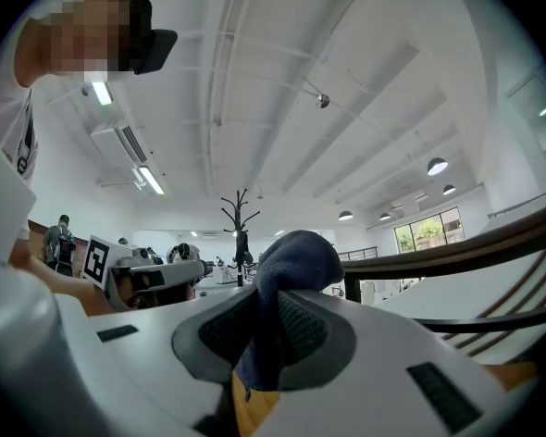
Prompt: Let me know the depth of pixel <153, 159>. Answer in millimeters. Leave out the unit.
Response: 2987

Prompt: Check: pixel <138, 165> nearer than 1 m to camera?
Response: Nope

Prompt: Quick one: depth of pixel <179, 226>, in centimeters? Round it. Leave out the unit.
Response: 462

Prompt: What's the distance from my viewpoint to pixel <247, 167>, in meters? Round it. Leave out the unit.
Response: 4.19

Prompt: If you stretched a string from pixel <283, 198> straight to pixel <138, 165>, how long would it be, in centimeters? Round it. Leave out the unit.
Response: 510

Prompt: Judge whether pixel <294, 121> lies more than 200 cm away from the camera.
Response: Yep

